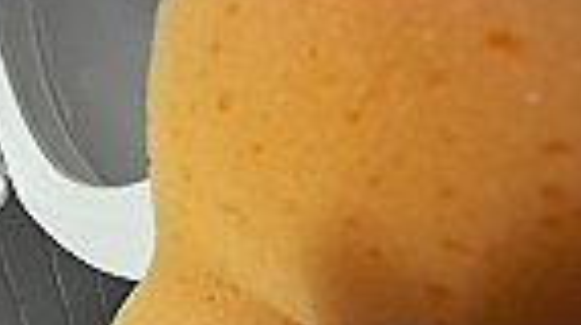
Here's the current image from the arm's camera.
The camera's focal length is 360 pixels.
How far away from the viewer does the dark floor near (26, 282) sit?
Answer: 71.8 cm
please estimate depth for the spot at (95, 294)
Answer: 84.8 cm
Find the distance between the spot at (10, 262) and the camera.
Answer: 68.9 cm
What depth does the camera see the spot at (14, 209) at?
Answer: 68.0 cm
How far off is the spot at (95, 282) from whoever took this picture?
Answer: 84.4 cm
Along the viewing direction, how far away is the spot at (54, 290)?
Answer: 76.7 cm
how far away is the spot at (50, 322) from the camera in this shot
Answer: 77.2 cm
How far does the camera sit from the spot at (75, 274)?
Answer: 80.0 cm
